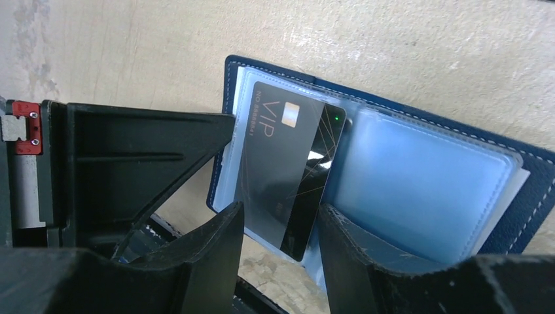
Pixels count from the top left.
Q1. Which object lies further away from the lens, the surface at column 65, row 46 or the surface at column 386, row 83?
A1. surface at column 65, row 46

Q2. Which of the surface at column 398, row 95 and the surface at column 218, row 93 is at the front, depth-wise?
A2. surface at column 398, row 95

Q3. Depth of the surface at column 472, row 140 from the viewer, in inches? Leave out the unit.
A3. 4

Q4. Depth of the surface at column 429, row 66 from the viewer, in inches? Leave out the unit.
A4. 5

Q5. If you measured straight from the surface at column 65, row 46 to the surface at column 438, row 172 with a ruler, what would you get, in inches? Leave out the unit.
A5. 14

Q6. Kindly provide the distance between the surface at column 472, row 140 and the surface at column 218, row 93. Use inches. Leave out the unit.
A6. 5

